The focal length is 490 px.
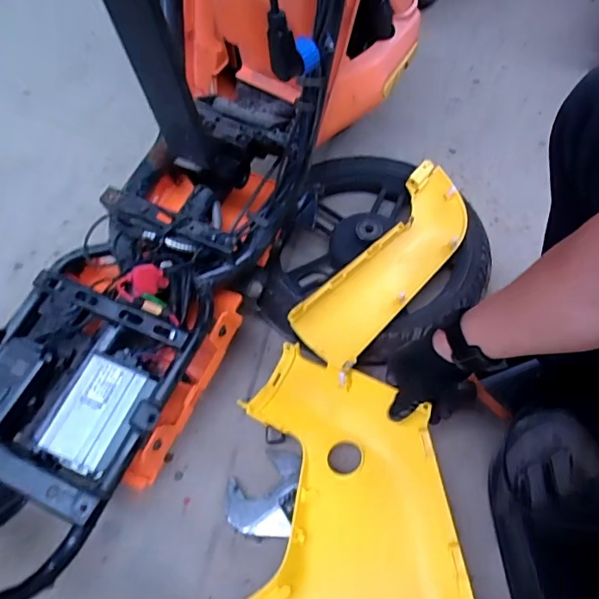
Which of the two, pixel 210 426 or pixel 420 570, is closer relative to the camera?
pixel 420 570

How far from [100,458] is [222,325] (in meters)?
0.18

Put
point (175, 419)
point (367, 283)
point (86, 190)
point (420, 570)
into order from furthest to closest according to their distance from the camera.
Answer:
point (86, 190), point (367, 283), point (175, 419), point (420, 570)

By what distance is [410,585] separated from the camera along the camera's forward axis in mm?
497

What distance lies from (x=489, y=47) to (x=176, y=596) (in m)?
1.27

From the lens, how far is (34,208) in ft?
2.99

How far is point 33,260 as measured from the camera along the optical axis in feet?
2.73

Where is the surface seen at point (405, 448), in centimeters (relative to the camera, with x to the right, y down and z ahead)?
(12.4, 16.9, 55.2)

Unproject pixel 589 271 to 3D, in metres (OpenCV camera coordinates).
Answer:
(0.199, -0.019, 0.305)

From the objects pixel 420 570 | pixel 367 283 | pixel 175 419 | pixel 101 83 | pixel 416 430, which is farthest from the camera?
pixel 101 83

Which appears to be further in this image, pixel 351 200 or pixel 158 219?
pixel 351 200

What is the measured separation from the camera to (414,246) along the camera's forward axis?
70.3 cm

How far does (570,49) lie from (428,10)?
373 millimetres

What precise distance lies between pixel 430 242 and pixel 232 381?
34.6cm

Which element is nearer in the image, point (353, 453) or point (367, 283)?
point (353, 453)

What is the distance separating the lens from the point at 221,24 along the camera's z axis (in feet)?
2.18

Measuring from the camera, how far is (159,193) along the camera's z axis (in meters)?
0.76

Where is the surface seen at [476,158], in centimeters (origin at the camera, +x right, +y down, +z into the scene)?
(35.8, -28.6, 92.4)

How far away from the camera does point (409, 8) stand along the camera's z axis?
2.422ft

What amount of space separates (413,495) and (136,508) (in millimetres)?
327

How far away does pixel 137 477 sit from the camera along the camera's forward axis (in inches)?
23.24

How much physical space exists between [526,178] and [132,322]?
0.73 meters

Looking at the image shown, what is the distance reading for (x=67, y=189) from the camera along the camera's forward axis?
905 millimetres
